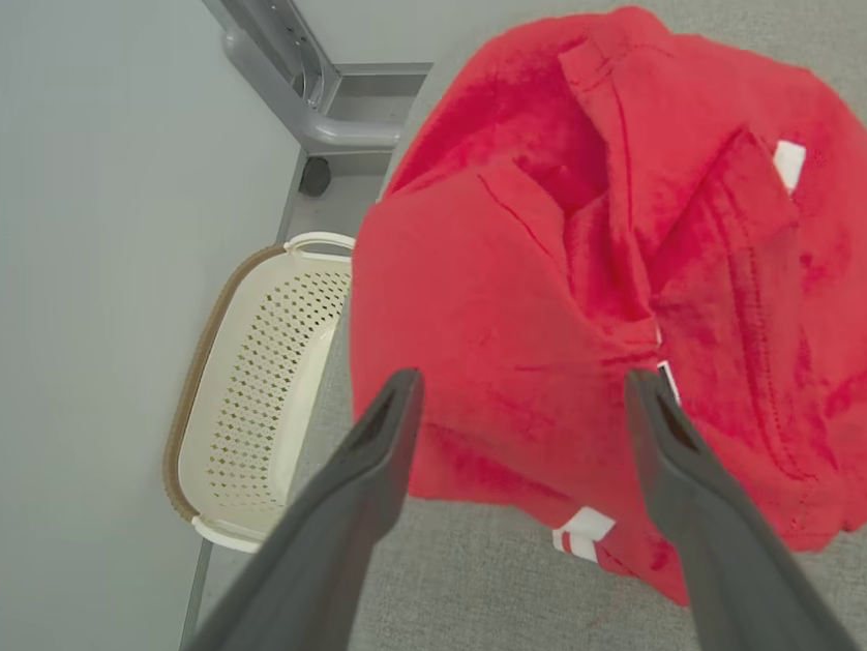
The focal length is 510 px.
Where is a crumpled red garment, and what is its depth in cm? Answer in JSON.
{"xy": [632, 258], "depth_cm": 12.4}
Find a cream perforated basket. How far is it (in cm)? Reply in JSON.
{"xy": [191, 393], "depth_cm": 52.1}
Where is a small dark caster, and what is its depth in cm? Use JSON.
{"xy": [316, 176], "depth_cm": 77.6}
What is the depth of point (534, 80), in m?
0.171
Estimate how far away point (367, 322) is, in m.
0.156
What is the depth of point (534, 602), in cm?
20.8
